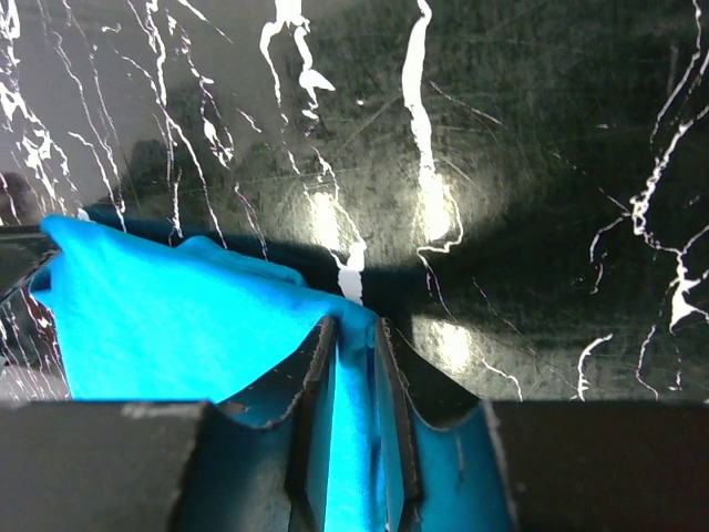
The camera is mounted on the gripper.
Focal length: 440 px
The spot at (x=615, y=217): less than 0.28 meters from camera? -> Yep.
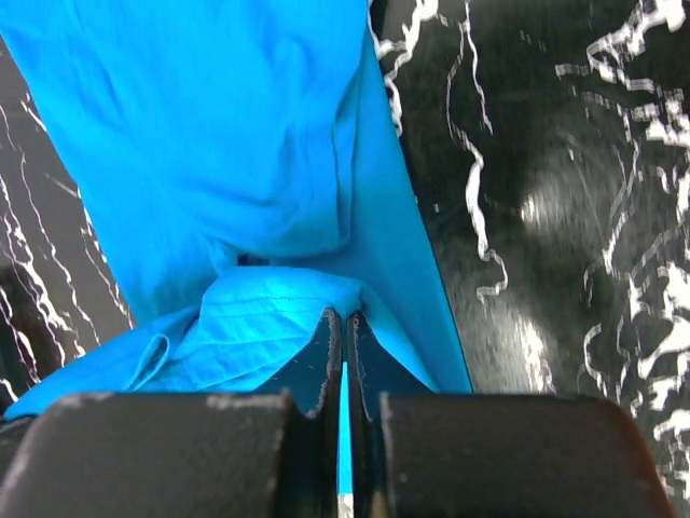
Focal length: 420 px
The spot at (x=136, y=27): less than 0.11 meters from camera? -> Nope.
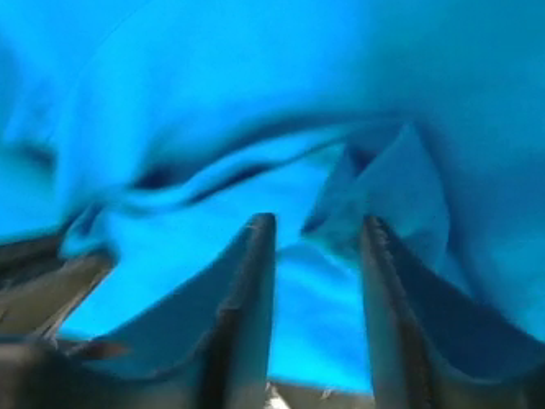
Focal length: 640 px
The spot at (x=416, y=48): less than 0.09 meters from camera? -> Nope.
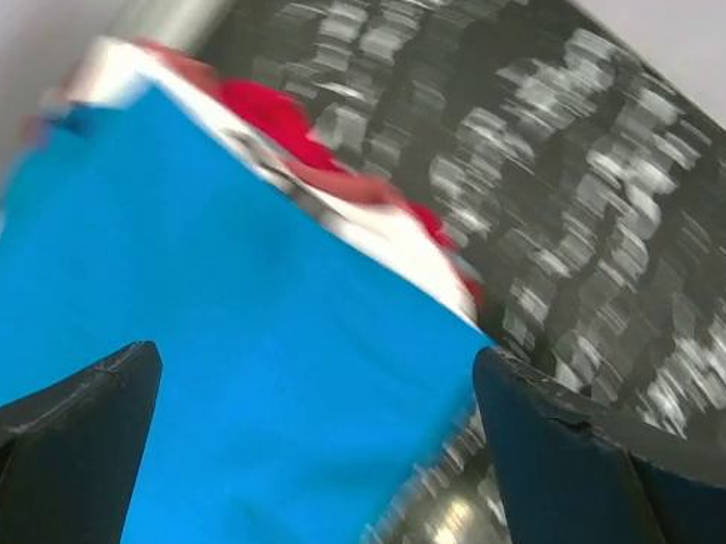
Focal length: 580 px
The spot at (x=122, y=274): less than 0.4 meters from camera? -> Yep.
